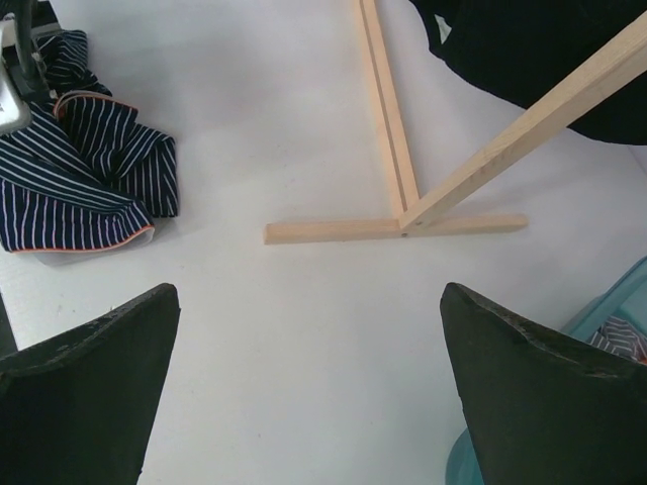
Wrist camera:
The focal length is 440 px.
depth reading for the surface at <318, 254>: 0.404 m
farther-by the surface at <495, 105> vs the surface at <81, 106>: 0.171 m
larger camera distance the surface at <634, 219> or the surface at <333, 167>: the surface at <634, 219>
